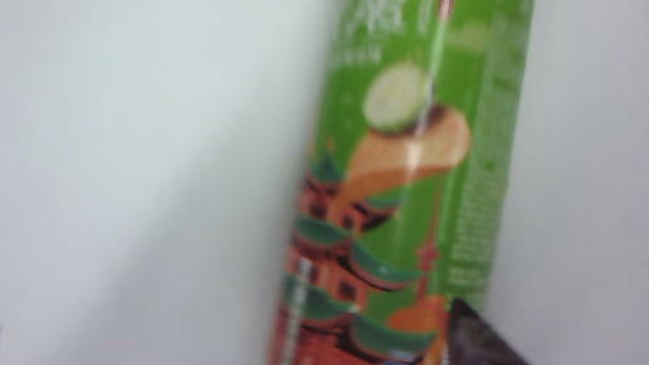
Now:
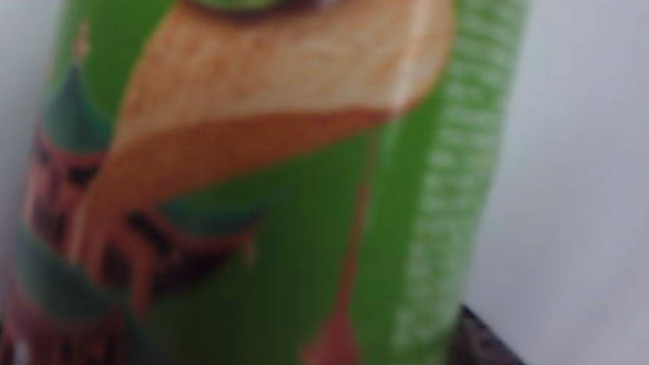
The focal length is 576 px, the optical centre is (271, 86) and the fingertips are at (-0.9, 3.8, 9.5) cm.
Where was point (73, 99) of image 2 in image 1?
[327, 164]
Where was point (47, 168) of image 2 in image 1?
[314, 191]
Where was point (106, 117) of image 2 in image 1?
[341, 170]
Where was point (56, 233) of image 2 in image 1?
[320, 213]
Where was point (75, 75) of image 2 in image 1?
[328, 155]
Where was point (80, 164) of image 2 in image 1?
[330, 188]
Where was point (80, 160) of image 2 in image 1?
[330, 186]
